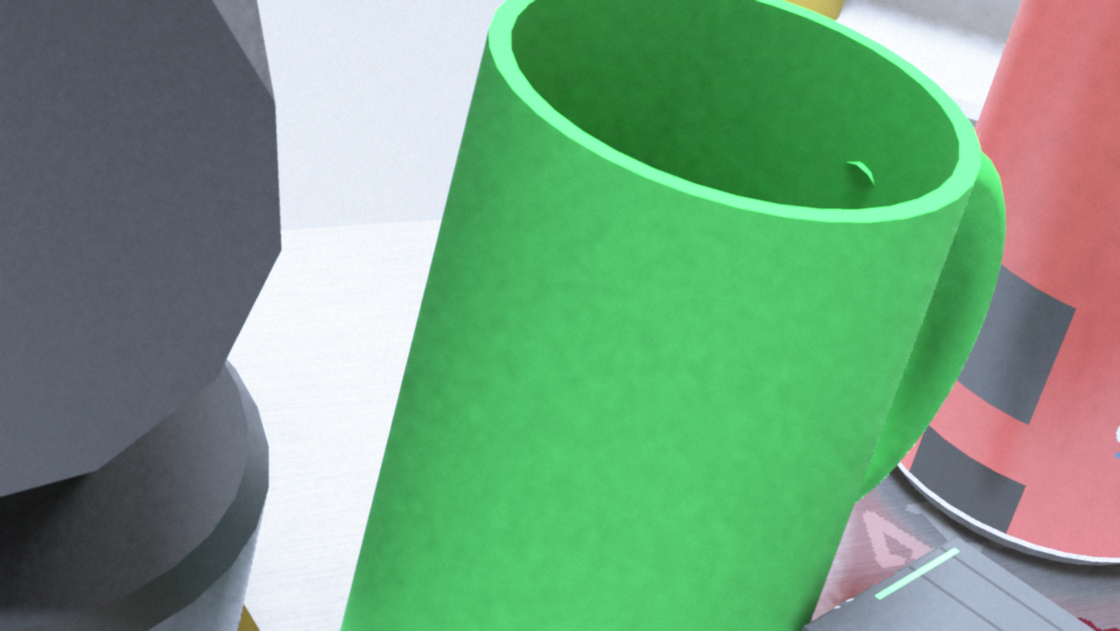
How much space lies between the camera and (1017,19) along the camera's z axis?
1.432 ft

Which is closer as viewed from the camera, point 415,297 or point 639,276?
point 639,276

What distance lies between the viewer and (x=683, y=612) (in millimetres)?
344

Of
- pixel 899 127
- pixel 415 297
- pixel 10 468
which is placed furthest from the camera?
pixel 415 297

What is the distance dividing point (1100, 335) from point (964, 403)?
31 millimetres

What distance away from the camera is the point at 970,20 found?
6.344ft

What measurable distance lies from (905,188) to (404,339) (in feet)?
0.45

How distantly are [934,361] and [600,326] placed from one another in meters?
0.10

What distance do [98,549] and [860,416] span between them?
106 millimetres

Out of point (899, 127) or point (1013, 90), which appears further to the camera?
point (1013, 90)

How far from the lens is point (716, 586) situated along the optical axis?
0.34m

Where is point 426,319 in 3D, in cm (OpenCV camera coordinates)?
(-1.9, 0.1, 35.1)

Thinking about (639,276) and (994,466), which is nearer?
(639,276)

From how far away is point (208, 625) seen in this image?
1.148 ft

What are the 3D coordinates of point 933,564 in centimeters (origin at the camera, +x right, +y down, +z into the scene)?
(5.7, 3.8, 37.9)

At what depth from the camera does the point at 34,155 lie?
28.5cm

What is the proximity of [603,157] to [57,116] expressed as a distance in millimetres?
70

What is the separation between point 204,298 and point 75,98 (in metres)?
0.03

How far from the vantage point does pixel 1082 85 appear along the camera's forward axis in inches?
16.34

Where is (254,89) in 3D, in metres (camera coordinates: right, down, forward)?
(-0.036, -0.026, 0.286)

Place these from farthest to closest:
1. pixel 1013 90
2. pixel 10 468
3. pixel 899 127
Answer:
1. pixel 1013 90
2. pixel 899 127
3. pixel 10 468

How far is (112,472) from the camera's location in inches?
13.93

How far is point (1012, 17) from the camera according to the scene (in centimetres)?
196.0
